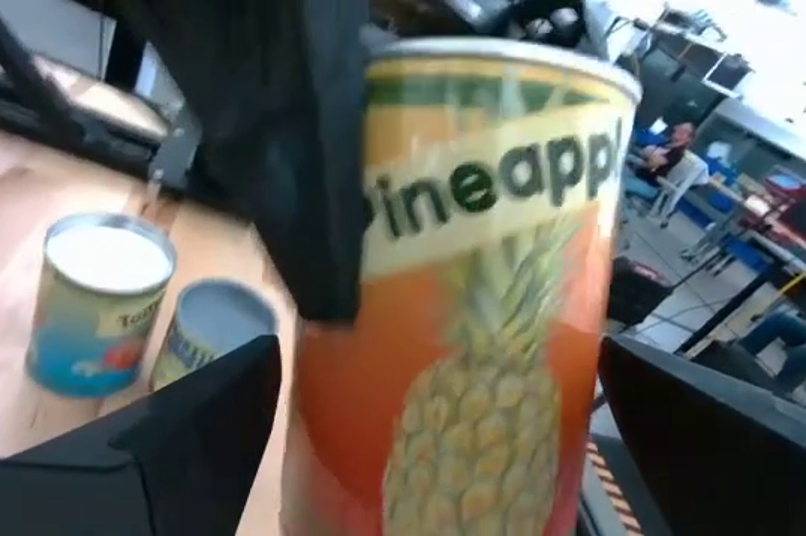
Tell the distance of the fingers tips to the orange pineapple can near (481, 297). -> 3 cm.
